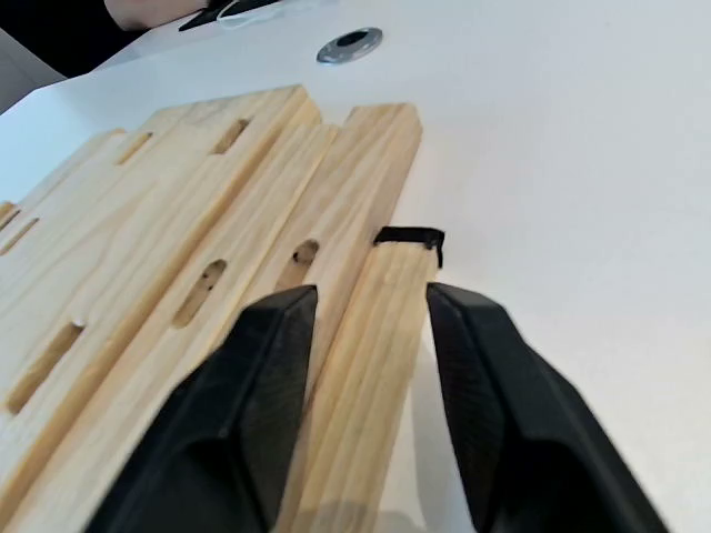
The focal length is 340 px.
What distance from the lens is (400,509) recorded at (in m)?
0.090

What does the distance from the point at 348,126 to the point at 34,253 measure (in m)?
0.175

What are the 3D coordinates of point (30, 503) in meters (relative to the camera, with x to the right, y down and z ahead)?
(-0.097, 0.065, 0.097)

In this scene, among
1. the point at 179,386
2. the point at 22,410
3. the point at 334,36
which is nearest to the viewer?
the point at 179,386

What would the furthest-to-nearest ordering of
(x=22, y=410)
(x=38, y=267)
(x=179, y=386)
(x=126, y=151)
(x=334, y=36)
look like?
(x=334, y=36) → (x=126, y=151) → (x=38, y=267) → (x=22, y=410) → (x=179, y=386)

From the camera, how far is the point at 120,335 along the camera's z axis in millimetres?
121

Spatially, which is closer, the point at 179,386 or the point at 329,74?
the point at 179,386

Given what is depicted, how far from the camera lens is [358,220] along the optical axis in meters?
0.125

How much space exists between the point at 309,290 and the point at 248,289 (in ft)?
0.115

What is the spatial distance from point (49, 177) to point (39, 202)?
0.119ft

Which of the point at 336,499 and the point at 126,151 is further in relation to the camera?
the point at 126,151

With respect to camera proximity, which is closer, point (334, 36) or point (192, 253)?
point (192, 253)

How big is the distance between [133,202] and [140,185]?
0.57 inches

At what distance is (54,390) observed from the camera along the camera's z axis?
0.114 metres

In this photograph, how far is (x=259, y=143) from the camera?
0.568 feet

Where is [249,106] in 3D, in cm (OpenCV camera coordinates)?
(-6.6, -10.6, 20.2)

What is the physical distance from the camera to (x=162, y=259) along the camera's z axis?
13.8 cm

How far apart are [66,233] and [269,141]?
0.117 metres

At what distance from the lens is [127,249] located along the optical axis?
5.91 inches

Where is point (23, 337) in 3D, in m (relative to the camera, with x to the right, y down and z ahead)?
(-0.137, 0.022, 0.136)

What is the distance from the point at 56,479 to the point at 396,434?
0.335ft

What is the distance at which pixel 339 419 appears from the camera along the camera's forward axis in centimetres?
9.8

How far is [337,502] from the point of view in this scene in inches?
3.40
